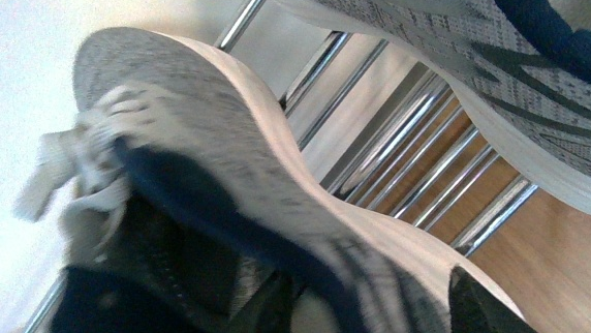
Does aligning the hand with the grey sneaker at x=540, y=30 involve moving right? Yes.
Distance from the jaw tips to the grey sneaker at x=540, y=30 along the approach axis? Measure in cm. 0.5 centimetres along the approach axis.
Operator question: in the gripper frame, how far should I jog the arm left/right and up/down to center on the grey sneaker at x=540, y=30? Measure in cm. Shift 3.1 centimetres to the right and 5.7 centimetres up.
